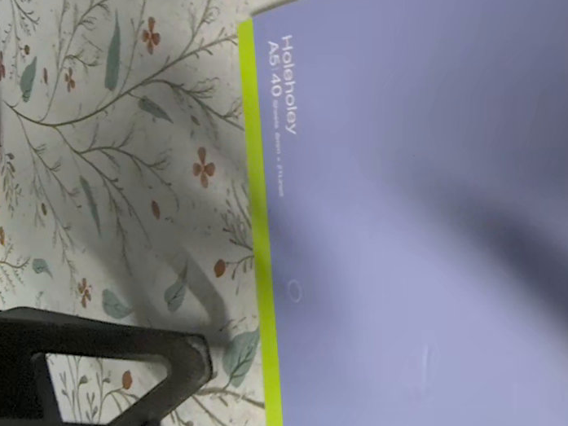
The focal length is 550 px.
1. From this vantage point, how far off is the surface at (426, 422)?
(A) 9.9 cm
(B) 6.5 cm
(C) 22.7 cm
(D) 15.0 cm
D
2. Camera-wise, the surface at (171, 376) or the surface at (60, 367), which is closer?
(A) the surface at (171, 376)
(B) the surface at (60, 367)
A
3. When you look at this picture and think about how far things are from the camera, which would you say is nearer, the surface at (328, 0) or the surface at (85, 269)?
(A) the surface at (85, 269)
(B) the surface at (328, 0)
B
